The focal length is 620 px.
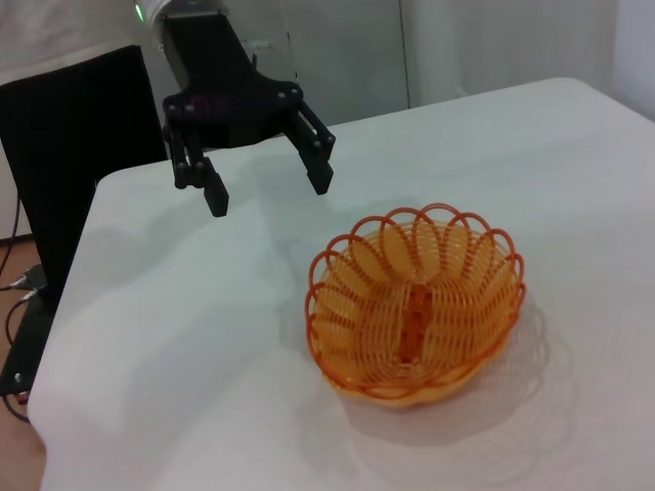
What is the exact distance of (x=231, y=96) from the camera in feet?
1.244

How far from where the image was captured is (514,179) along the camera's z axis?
24.13 inches

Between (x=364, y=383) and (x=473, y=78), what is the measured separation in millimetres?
1084

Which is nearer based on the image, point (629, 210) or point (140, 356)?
point (140, 356)

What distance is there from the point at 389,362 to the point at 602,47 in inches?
24.12

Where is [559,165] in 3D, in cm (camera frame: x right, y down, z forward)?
(22.6, -8.3, 62.7)

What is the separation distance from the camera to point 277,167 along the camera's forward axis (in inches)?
27.56

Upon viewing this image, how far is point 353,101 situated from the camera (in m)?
2.081

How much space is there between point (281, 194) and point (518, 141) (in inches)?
10.48

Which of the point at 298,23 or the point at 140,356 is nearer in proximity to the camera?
the point at 140,356

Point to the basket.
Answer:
(415, 307)

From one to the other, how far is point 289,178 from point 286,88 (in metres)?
0.281

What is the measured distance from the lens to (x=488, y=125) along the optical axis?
727mm

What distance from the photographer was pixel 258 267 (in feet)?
1.758

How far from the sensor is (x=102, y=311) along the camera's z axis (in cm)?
51.1

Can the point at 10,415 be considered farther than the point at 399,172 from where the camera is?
Yes

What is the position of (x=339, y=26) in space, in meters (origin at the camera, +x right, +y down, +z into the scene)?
(0.015, -0.691, 1.943)

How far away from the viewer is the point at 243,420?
39.4 centimetres

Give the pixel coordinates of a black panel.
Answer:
(72, 153)
